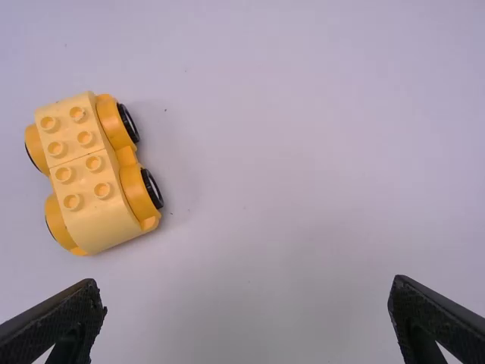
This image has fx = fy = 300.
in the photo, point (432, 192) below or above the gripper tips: Above.
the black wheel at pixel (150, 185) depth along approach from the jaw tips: 81 mm.
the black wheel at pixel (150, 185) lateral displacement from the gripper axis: Left 54 mm.
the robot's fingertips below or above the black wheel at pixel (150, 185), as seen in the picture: Below.
